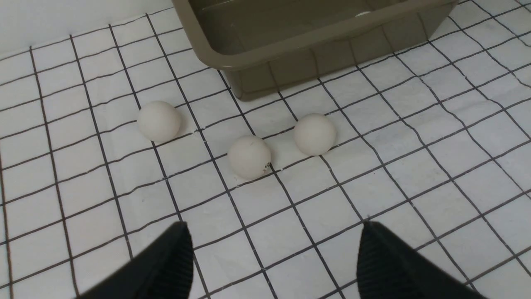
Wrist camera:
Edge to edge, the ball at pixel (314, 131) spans 3.9 cm.
